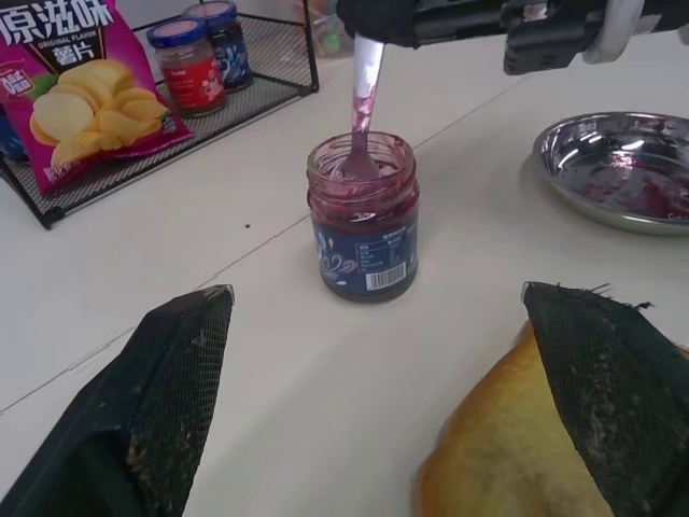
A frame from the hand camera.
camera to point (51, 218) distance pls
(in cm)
32.8
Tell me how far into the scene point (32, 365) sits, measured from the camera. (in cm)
23.5
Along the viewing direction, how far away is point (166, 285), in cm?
27.1
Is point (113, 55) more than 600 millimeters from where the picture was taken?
No.
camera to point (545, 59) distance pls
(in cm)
18.1
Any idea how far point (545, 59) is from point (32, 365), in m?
0.300
